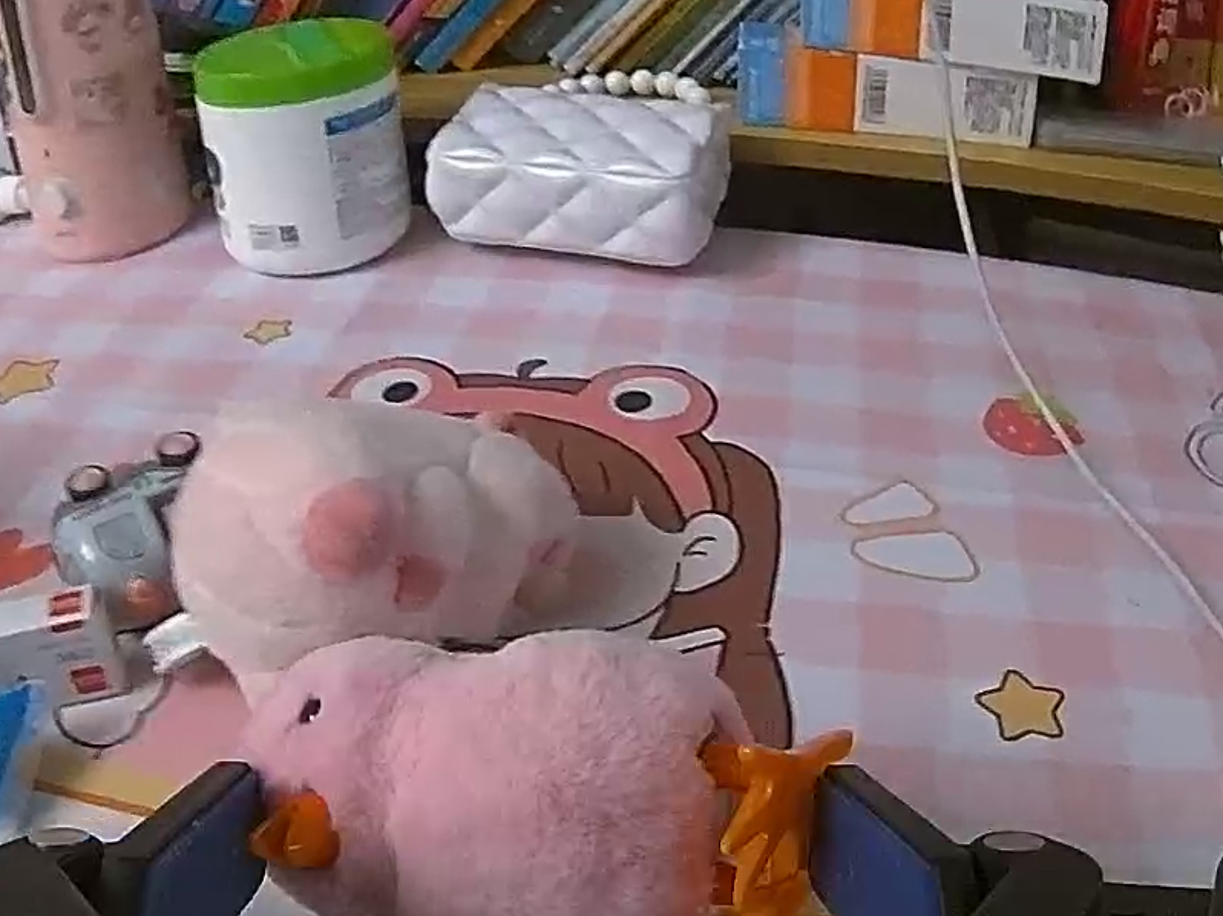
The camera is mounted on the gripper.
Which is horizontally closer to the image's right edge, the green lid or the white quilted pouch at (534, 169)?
the white quilted pouch

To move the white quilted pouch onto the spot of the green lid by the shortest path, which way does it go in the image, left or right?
left

